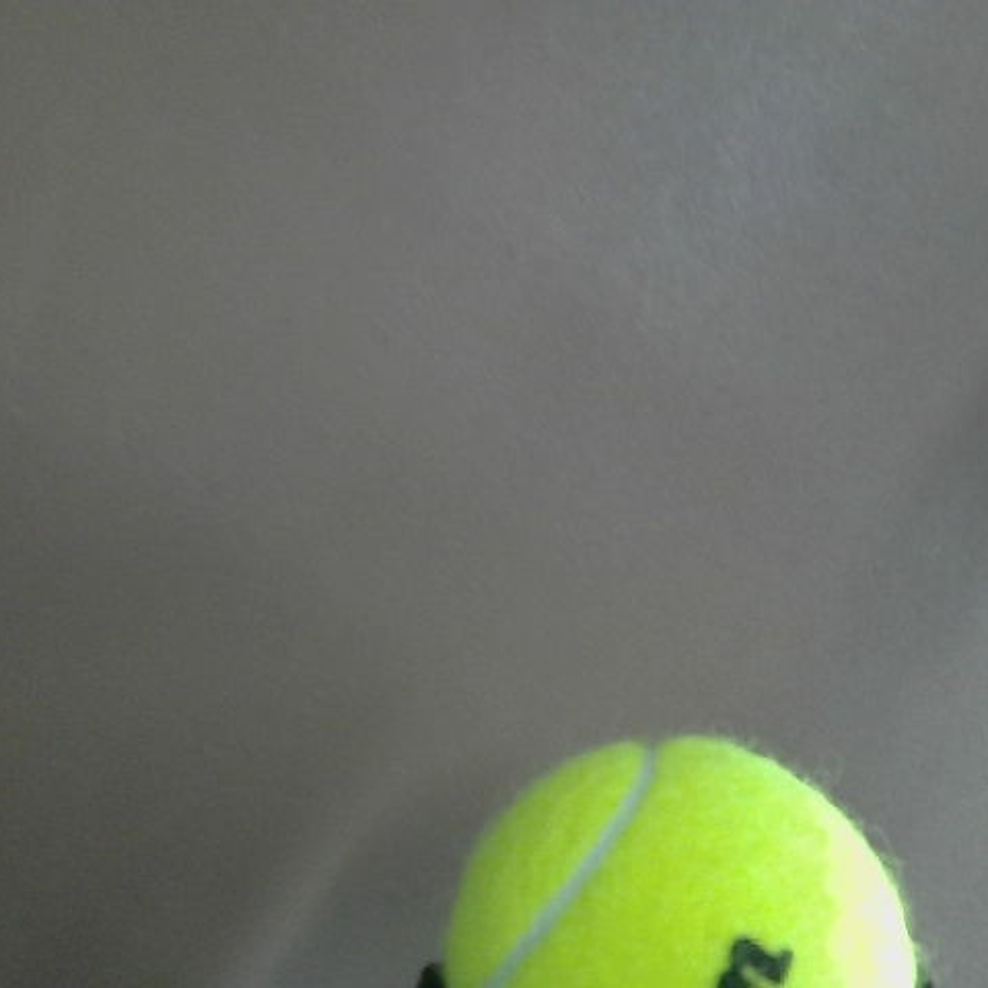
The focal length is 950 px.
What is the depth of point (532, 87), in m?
0.21
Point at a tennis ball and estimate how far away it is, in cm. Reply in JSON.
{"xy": [680, 863], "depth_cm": 12.4}
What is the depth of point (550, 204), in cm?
21.0
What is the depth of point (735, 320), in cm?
21.7
